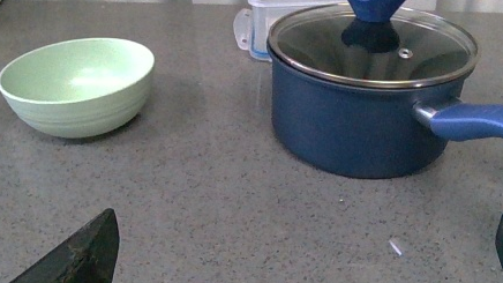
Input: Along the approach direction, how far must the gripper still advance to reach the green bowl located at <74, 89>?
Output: 13.7 in.
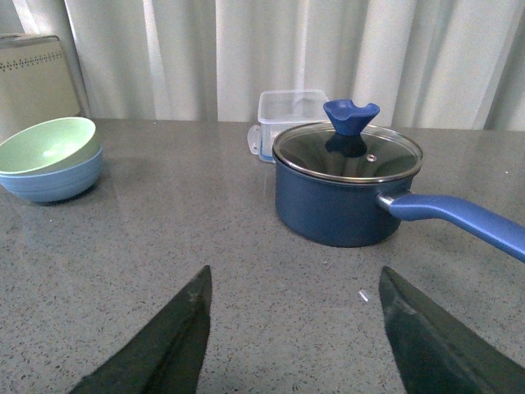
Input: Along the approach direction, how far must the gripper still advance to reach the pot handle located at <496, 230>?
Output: 4.7 in.
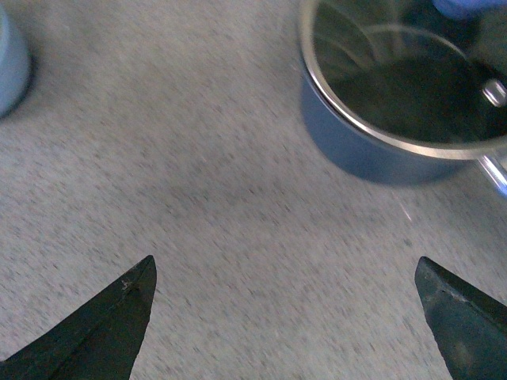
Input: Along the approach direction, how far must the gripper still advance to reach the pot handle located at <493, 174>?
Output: 3.6 in.
